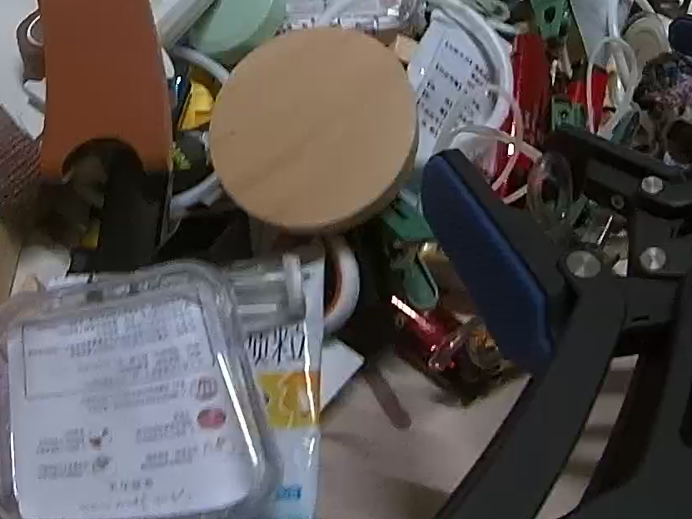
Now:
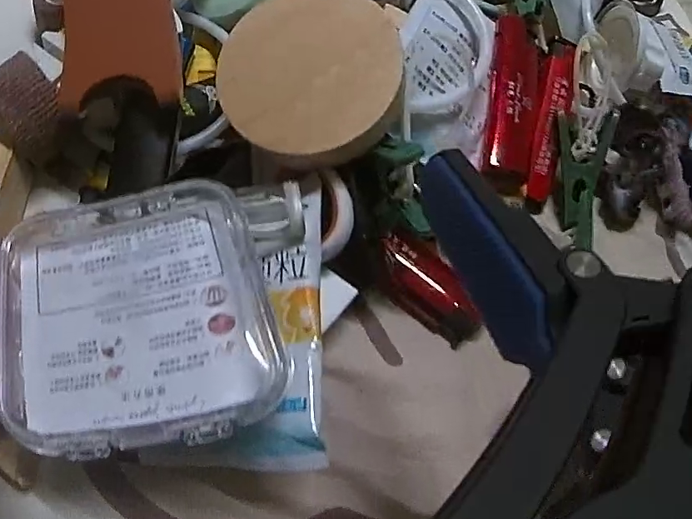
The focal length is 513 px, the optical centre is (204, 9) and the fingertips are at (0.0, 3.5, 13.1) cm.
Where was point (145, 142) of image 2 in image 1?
[134, 208]
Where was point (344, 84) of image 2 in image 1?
[347, 143]
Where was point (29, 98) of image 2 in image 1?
[9, 161]
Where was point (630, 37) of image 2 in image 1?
[657, 51]
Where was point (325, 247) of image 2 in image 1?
[328, 321]
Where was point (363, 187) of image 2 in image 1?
[370, 251]
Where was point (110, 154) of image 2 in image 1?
[101, 210]
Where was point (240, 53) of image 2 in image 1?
[234, 107]
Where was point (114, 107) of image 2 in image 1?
[101, 165]
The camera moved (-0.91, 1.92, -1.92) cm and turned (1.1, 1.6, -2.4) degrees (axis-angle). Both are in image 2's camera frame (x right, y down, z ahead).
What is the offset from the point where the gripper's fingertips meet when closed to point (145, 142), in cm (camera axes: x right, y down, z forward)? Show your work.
In image 1: (134, 208)
Lens distortion: too large to triangulate
Depth by eye ~ 17.2 cm
Right of the camera = (x - centre x) * depth / focal length = (145 - 204) * 17.2 / 513 = -2.0 cm
Down from the camera = (y - centre y) * depth / focal length = (142 - 9) * 17.2 / 513 = 4.5 cm
Offset = (right, down, depth) - fingertips = (-2.0, 4.5, 17.2) - (0.0, 3.5, 13.1) = (-2.0, 1.0, 4.1) cm
Between the fingers? no
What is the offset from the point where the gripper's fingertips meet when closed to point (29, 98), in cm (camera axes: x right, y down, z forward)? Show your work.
In image 1: (9, 161)
Lens distortion: too large to triangulate
Depth by eye ~ 17.6 cm
Right of the camera ~ -6.3 cm
Down from the camera ~ 3.2 cm
Offset = (right, down, depth) - fingertips = (-6.3, 3.2, 17.6) - (0.0, 3.5, 13.1) = (-6.3, -0.3, 4.5) cm
Between the fingers? no
